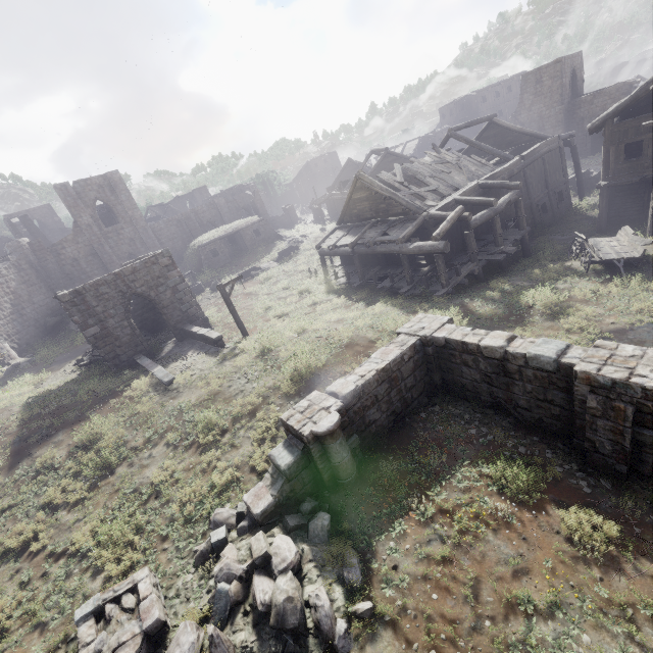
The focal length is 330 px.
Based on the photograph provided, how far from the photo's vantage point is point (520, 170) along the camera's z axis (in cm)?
2170

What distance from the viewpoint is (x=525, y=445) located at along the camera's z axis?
8.22 m

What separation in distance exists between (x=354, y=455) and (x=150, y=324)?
2110 centimetres

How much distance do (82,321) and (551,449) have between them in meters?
20.7

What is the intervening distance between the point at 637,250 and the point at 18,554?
2477cm

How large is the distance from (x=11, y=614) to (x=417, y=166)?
25939 millimetres

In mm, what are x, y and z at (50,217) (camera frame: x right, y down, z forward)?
(-42424, -16703, 50188)

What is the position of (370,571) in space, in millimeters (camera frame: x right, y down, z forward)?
(881, 4870, 6480)

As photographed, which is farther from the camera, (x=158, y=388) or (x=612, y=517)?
(x=158, y=388)

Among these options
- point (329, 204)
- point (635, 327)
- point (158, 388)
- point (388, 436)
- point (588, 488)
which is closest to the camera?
point (588, 488)

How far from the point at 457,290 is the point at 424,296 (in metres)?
1.69

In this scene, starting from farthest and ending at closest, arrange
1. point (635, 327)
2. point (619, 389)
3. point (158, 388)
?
point (158, 388)
point (635, 327)
point (619, 389)

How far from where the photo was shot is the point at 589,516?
6.29 meters

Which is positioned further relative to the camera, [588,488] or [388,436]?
[388,436]

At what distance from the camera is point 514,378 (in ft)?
27.5

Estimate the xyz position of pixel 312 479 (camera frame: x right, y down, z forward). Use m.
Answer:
(-0.35, 3.90, 8.34)

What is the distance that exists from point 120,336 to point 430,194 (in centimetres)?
1982

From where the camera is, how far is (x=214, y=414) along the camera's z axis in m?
12.3

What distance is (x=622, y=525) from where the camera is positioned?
6.17 metres

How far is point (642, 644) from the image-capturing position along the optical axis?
4.79 m

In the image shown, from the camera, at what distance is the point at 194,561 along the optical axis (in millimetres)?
7492

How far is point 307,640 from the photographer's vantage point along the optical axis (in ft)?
18.6
